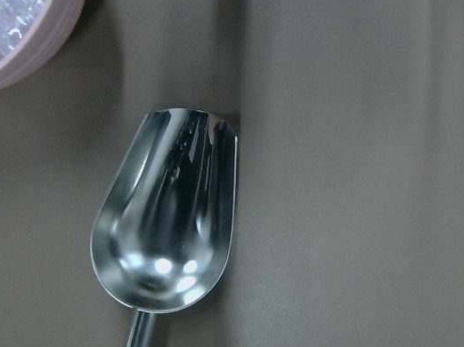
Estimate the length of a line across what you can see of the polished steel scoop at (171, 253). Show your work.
Actual size ≈ 9.9 cm
Edges: (95, 219), (221, 275)
Size in the image = √((221 - 95)² + (275 - 219)²) = 138 px
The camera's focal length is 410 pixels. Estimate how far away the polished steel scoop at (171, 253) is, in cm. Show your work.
Distance = focal length × actual size / size in the image = 410 × 9.9 / 138 = 29.4 cm
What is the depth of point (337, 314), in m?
0.333
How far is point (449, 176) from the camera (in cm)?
32.4
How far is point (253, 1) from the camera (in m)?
0.315
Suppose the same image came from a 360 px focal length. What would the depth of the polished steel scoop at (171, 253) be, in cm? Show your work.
Distance = focal length × actual size / size in the image = 360 × 9.9 / 138 = 25.8 cm
